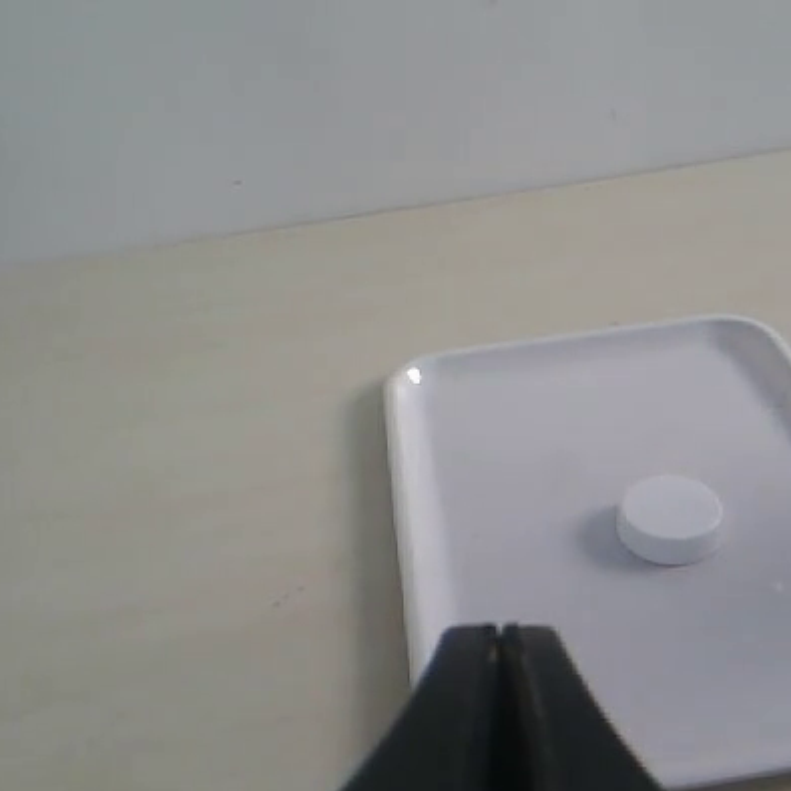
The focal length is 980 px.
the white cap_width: 38 mm
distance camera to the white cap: 381 mm
